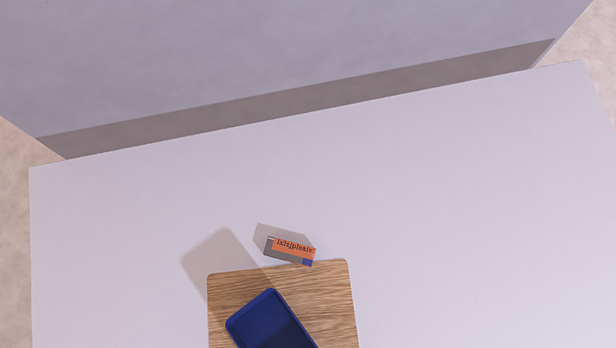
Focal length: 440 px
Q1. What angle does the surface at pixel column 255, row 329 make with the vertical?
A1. approximately 90 degrees

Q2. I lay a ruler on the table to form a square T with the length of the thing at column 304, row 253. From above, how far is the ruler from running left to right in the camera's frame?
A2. approximately 75 degrees

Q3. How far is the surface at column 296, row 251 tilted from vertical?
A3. approximately 90 degrees

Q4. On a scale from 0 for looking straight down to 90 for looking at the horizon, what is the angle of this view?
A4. approximately 18 degrees

